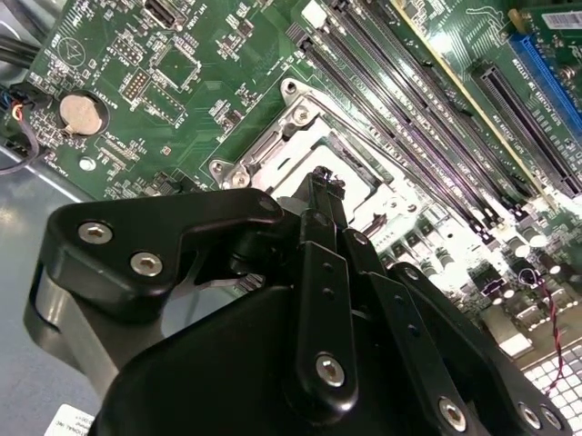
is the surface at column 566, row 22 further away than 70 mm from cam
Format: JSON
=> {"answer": true}
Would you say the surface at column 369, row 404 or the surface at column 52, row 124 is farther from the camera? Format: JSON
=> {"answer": "surface at column 52, row 124"}
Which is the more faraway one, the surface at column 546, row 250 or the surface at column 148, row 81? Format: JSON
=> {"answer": "surface at column 546, row 250"}
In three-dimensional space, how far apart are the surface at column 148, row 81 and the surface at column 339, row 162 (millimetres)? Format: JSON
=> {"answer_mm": 101}
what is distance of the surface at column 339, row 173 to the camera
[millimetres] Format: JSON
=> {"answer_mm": 186}
